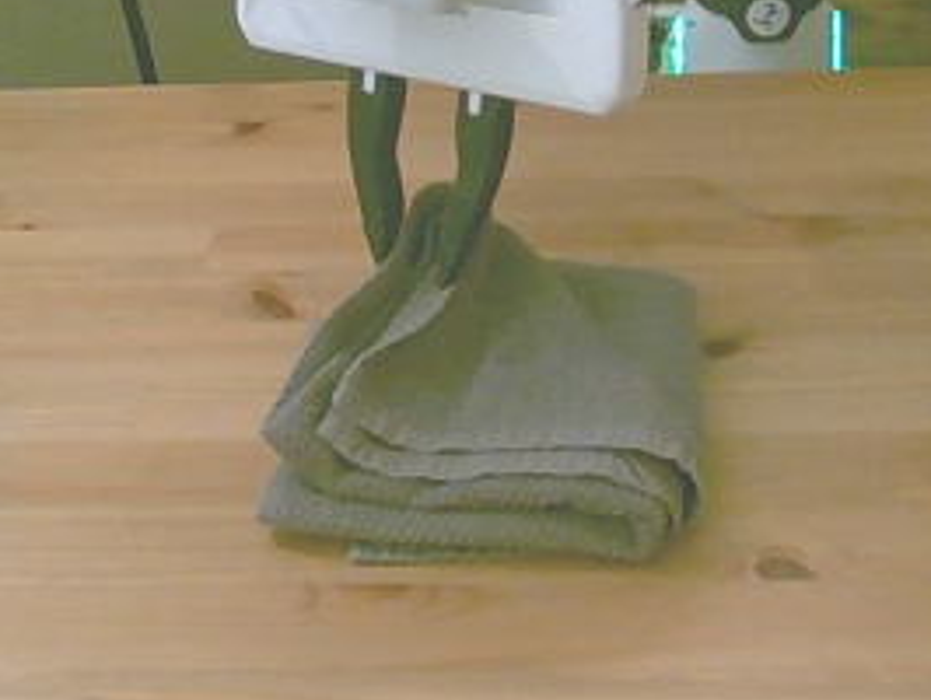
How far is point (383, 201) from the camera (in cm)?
65.3
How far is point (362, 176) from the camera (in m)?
0.652
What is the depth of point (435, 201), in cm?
63.9
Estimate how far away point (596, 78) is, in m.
0.584
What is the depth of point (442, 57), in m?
0.612
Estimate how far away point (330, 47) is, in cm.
63.6
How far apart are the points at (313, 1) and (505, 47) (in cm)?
10.0
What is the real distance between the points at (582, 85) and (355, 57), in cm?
11.5
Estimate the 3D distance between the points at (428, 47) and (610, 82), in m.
0.087
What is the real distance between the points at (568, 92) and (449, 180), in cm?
7.8
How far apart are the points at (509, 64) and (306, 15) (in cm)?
10.6
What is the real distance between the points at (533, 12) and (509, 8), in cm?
1.2
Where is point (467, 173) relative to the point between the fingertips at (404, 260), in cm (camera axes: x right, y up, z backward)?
3.2, 4.2, 2.0
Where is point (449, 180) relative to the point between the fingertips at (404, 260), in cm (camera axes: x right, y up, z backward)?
2.5, 3.9, 3.3
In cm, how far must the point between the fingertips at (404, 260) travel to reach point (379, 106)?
7.8
